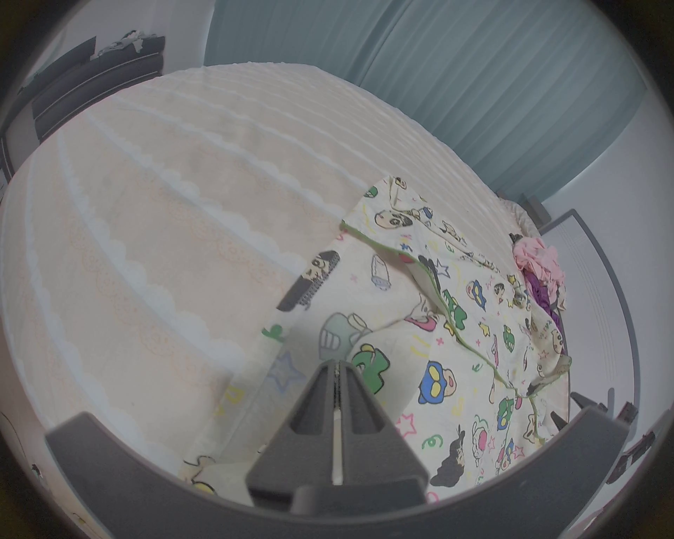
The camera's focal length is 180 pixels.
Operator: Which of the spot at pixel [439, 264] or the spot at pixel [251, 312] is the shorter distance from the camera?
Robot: The spot at pixel [251, 312]
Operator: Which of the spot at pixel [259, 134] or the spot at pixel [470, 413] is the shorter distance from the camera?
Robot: The spot at pixel [470, 413]
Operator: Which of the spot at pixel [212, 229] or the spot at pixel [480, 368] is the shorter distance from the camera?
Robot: The spot at pixel [212, 229]
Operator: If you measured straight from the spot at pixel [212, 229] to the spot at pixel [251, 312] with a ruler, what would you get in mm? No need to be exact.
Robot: 70 mm
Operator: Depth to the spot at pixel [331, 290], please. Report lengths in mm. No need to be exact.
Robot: 135 mm
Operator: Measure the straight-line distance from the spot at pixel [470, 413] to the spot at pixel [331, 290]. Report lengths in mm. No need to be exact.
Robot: 199 mm
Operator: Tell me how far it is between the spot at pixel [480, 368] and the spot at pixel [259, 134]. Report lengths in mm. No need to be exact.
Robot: 397 mm
